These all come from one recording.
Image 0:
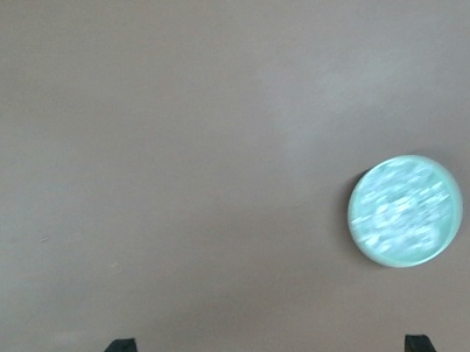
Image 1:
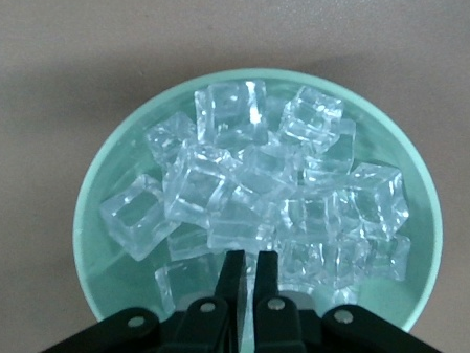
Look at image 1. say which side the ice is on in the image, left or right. left
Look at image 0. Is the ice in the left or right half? right
